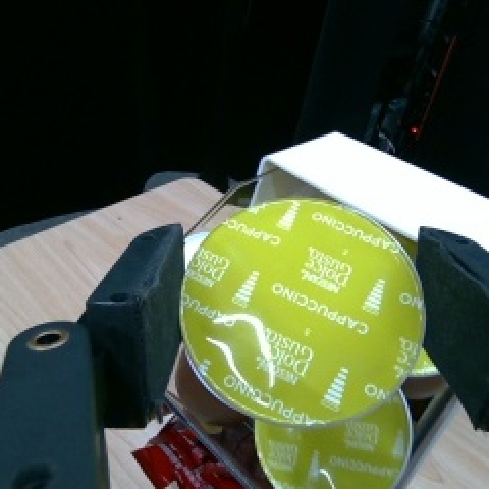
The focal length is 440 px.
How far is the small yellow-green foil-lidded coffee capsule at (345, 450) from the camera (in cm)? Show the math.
Physical size ≈ 4.9 cm
Endpoints: (263, 466), (409, 438)
Size in pixels = √((409 - 263)² + (466 - 438)²) = 149 px
Depth = focal length × physical size / size in pixels = 440 × 4.9 / 149 = 14.5 cm
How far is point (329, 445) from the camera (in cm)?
14.4
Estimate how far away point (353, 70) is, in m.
1.425
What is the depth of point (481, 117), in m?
1.556
